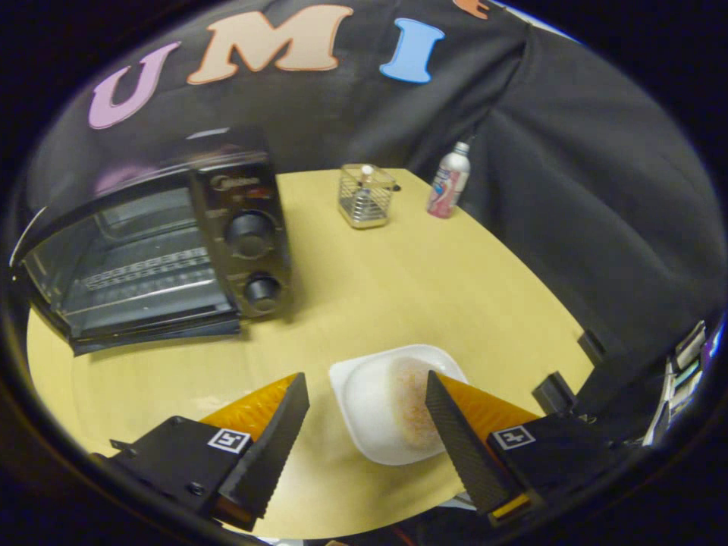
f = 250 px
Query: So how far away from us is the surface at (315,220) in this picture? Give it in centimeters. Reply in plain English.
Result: The surface at (315,220) appears at a camera distance of 43.7 cm.
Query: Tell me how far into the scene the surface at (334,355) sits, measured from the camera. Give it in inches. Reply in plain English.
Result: The surface at (334,355) sits 10.0 in from the camera.
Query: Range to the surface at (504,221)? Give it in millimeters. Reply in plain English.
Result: The surface at (504,221) has a depth from the camera of 807 mm.
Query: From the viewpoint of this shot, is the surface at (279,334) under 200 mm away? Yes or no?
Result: no
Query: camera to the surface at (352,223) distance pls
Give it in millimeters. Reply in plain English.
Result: The camera is separated from the surface at (352,223) by 428 mm.
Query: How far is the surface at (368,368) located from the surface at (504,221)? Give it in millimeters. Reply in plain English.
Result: The direct distance between the surface at (368,368) and the surface at (504,221) works out to 847 mm.
